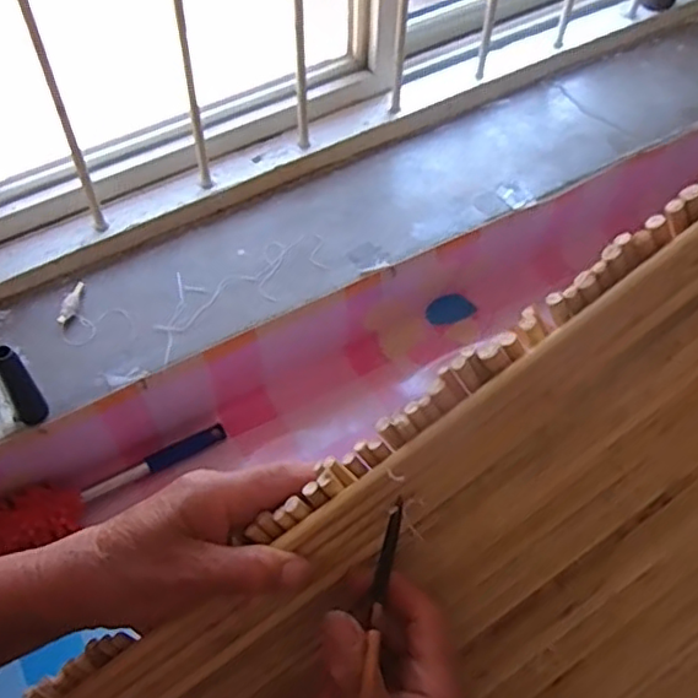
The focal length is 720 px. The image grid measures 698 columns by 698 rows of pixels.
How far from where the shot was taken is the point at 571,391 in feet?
1.045

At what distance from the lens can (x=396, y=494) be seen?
0.313 m

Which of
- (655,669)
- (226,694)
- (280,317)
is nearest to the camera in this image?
(226,694)

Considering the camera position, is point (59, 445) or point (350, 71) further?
point (350, 71)

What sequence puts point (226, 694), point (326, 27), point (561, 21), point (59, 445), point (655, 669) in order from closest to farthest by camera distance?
1. point (226, 694)
2. point (655, 669)
3. point (59, 445)
4. point (326, 27)
5. point (561, 21)

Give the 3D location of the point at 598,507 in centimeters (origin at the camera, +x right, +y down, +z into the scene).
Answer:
(12.7, 8.2, 37.2)

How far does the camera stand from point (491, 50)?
1188 millimetres

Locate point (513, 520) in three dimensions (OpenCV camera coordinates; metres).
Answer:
(0.080, 0.085, 0.353)

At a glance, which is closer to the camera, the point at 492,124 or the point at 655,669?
the point at 655,669

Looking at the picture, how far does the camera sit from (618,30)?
4.116 feet

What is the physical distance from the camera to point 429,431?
1.000 feet

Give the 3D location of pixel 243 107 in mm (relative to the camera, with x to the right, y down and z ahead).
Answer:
(-154, -347, 1060)

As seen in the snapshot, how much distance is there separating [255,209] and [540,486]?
79.2cm

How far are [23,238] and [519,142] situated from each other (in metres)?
0.752

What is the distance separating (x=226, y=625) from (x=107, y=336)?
0.674 m

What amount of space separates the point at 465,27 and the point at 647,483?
99.8 cm

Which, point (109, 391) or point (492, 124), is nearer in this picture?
point (109, 391)

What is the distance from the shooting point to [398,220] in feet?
3.446

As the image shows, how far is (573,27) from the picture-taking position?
48.66 inches

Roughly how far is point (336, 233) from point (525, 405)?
74.4cm

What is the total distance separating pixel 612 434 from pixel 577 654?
0.581ft

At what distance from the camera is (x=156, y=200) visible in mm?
1024

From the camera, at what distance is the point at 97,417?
87.4 cm
